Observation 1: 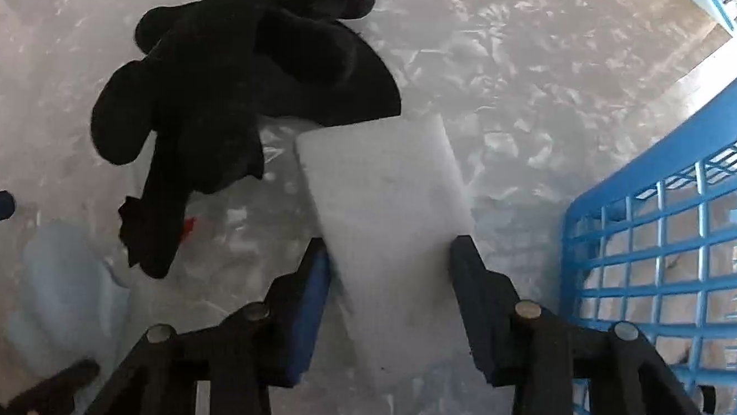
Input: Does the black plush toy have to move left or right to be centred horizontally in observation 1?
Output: right
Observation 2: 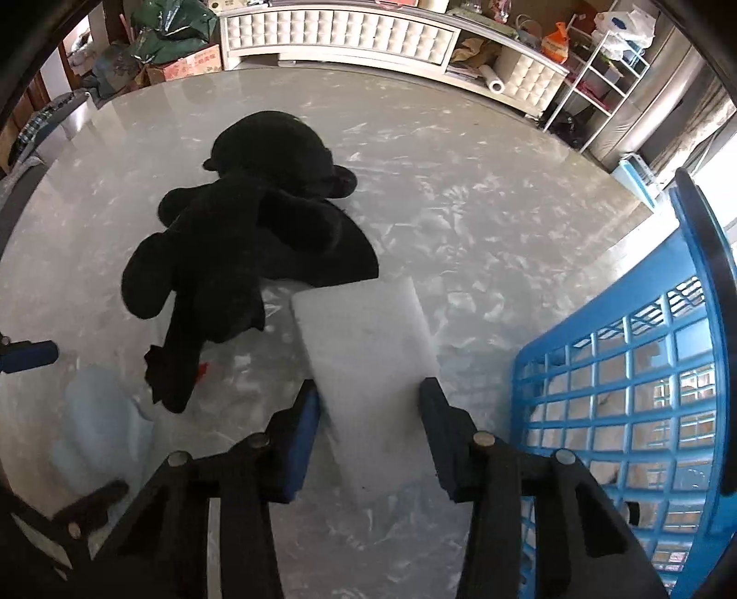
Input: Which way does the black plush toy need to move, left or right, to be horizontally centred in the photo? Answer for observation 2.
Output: right
